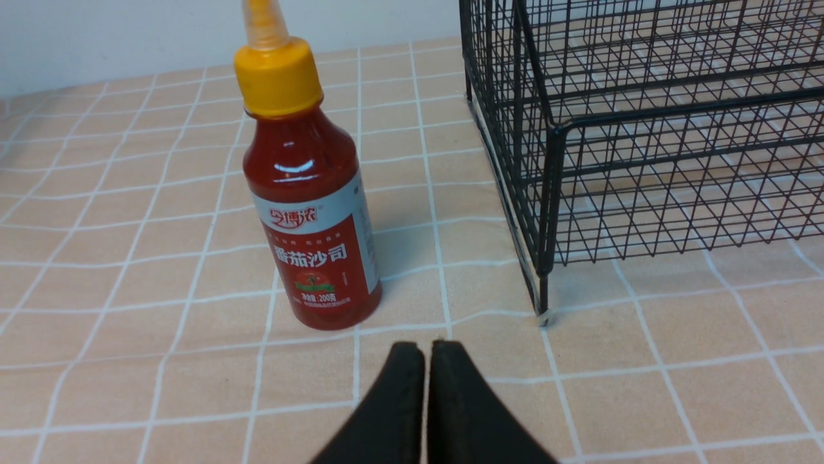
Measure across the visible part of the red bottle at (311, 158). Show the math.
True size ~ 4.9 cm
Edges: (247, 180), (355, 144)
Size in pixels = sqrt((355 - 247)**2 + (180 - 144)**2) = 114 px
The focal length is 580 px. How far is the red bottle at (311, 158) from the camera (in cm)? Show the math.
Distance = focal length * true size / size in pixels = 580 * 4.9 / 114 = 24.9 cm
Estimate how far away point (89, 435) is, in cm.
27.1
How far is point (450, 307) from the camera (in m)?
0.309
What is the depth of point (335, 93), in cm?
50.3
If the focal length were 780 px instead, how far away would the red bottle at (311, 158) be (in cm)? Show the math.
Distance = focal length * true size / size in pixels = 780 * 4.9 / 114 = 33.5 cm
